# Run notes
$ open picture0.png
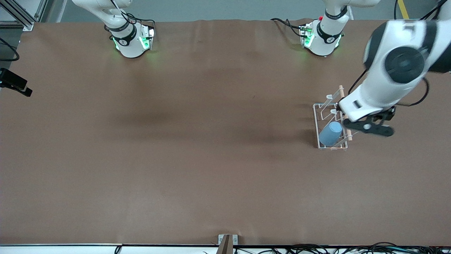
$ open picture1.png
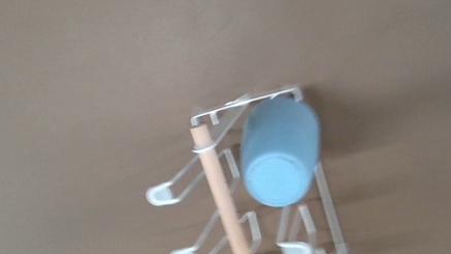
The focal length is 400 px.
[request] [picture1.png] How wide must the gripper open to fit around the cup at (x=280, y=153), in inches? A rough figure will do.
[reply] 3 inches
